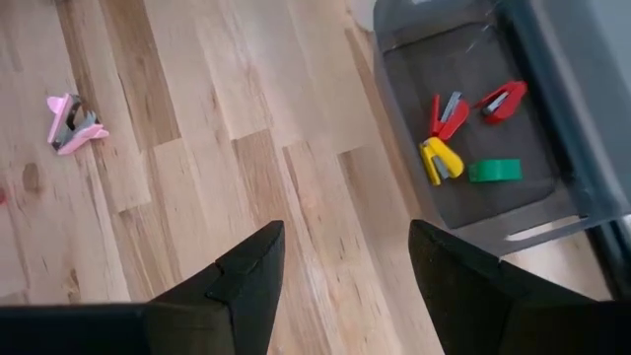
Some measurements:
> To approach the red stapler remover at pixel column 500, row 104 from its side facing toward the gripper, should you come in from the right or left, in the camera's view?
left
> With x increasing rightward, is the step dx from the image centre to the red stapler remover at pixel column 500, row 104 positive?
yes
